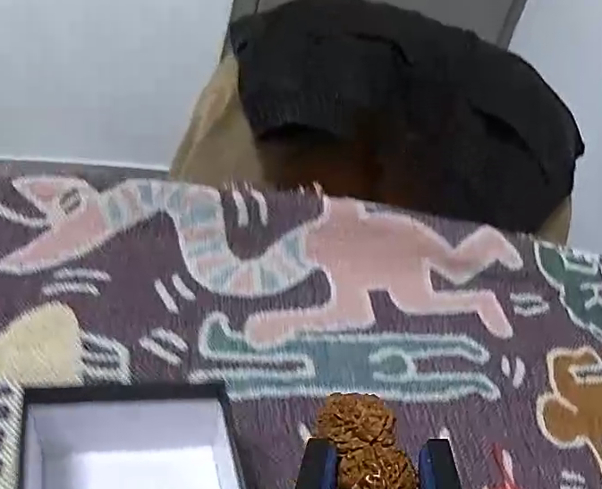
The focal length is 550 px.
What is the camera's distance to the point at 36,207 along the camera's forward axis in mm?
419

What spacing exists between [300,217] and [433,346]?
0.154 metres

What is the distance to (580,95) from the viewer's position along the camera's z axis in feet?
4.319

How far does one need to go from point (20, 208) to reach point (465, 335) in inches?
15.10

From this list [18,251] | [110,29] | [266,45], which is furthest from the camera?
[110,29]

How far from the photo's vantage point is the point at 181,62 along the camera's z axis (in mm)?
1600

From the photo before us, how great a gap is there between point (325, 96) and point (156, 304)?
33.7 cm

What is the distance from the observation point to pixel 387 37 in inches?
25.73

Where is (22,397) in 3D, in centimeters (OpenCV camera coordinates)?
(-14.0, 7.0, 24.1)

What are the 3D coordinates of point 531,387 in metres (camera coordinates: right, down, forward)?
(0.180, 0.111, 0.395)

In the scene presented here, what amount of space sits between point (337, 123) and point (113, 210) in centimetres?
28.6

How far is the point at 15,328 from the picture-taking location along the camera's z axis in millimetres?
335

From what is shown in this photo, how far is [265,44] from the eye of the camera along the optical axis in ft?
2.067

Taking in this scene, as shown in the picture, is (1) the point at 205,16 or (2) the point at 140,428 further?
(1) the point at 205,16

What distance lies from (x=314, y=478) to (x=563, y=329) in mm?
440

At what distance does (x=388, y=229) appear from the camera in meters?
0.479

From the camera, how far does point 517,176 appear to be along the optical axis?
64.8cm

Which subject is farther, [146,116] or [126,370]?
[146,116]

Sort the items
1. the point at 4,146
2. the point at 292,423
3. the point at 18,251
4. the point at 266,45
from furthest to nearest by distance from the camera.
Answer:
1. the point at 4,146
2. the point at 266,45
3. the point at 18,251
4. the point at 292,423

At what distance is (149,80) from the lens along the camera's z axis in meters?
1.616

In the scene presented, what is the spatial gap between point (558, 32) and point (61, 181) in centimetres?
148.7

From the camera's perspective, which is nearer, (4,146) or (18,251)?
(18,251)

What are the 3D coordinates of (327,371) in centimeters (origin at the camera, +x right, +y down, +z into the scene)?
(1.8, 8.6, 36.9)
